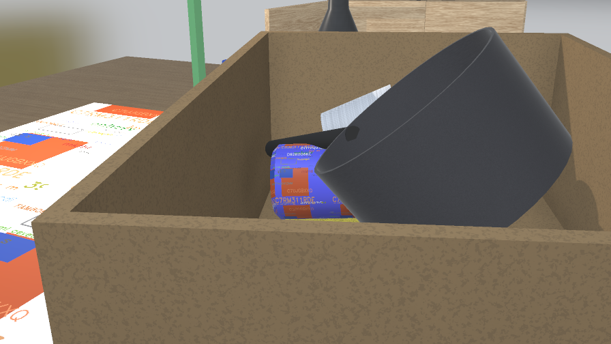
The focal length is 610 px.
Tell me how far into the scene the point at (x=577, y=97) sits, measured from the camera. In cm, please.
Its depth is about 71.1 centimeters.
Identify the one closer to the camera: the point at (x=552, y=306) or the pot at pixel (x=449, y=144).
Looks like the point at (x=552, y=306).
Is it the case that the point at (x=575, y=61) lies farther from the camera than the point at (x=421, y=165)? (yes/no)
Yes
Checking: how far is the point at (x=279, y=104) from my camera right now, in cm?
Its depth is about 84.6 centimeters.
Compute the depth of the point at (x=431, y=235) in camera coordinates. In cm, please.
The point at (x=431, y=235) sits about 25.2 centimeters away.
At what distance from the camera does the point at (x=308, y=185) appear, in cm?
Depth: 65.8 centimeters.
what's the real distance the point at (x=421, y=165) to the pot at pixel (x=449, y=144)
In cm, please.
2.6 centimeters or so.
